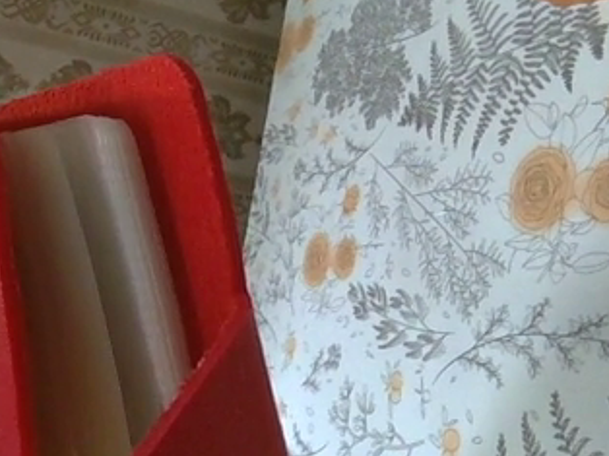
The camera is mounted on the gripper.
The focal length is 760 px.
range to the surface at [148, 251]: 92 mm
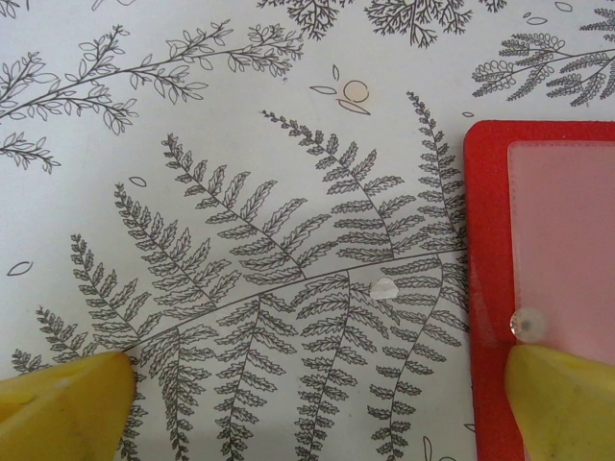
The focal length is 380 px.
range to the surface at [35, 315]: 99 mm
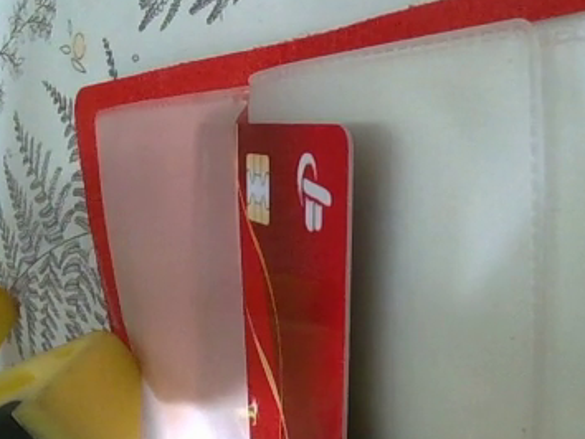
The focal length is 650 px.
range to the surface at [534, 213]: 71 mm
